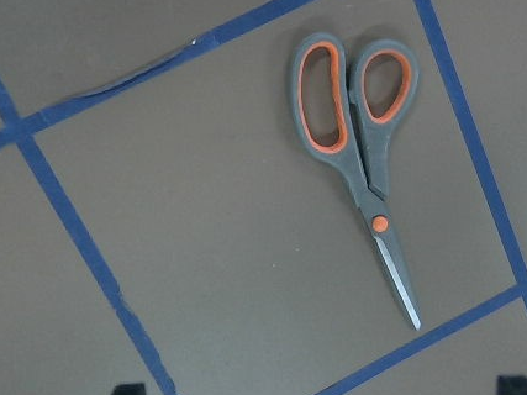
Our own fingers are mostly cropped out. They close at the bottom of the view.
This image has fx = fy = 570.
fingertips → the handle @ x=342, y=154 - 8 inches.
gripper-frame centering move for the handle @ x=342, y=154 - Right by 1 inch, up by 2 inches.
